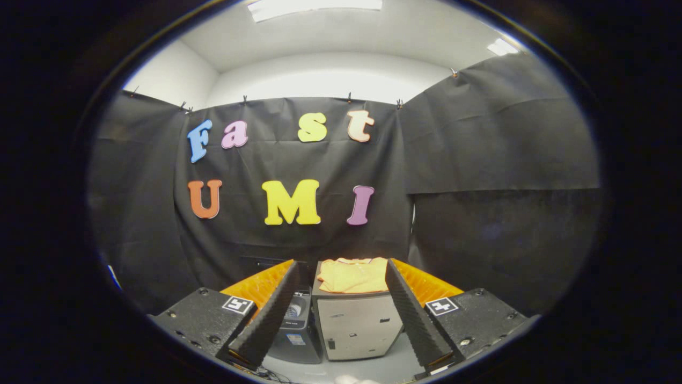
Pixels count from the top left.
- the spot at (396, 115) range from camera: 46.5 inches
- the spot at (212, 201) range from camera: 38.4 inches
- the spot at (369, 302) range from camera: 18.1 inches
- the spot at (432, 153) range from camera: 34.3 inches
